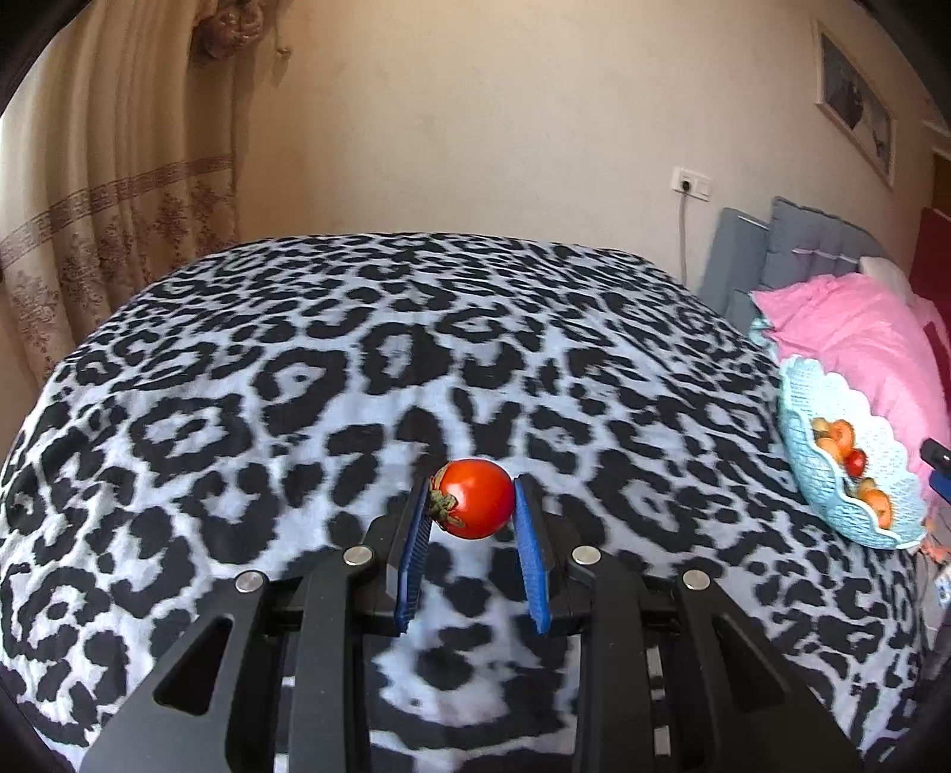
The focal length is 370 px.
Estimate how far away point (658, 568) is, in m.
0.150
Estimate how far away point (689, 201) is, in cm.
101.8
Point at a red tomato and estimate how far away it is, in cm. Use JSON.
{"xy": [470, 495], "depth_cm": 11.0}
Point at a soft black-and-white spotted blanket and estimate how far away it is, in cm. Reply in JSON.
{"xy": [265, 401], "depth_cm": 20.6}
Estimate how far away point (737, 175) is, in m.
0.939
